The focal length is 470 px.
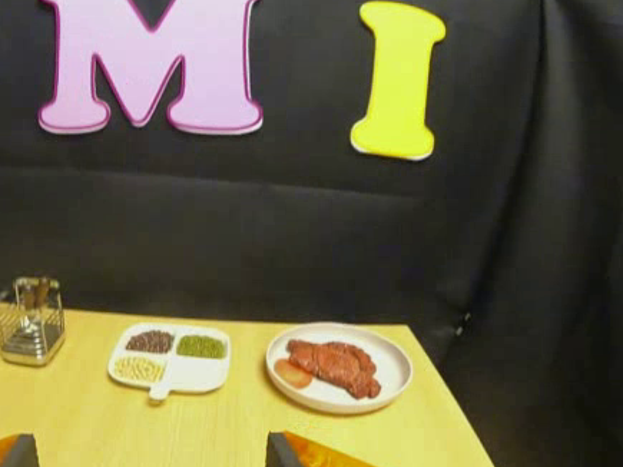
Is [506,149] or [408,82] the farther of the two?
[506,149]

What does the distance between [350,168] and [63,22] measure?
0.543 meters

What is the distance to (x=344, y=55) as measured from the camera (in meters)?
0.726

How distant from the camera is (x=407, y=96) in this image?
77.3 cm

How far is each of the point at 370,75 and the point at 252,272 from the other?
0.434m

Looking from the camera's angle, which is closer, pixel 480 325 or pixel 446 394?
pixel 446 394

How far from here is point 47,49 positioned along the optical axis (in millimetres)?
611

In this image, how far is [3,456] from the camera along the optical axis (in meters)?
0.101

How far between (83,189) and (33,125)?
0.152 m

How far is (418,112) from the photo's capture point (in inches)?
30.89

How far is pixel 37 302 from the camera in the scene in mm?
495

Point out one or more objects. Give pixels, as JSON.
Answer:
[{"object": "small wire holder", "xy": [29, 320]}]

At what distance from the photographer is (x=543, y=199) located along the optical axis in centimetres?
84.5

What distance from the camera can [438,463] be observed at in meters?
0.459

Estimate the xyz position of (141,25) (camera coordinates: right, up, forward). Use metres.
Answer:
(-0.240, 0.380, 0.635)

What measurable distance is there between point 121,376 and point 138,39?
0.573 metres

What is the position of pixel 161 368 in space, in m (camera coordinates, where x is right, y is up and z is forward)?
(-0.185, -0.201, 0.556)

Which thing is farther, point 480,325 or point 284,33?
point 480,325
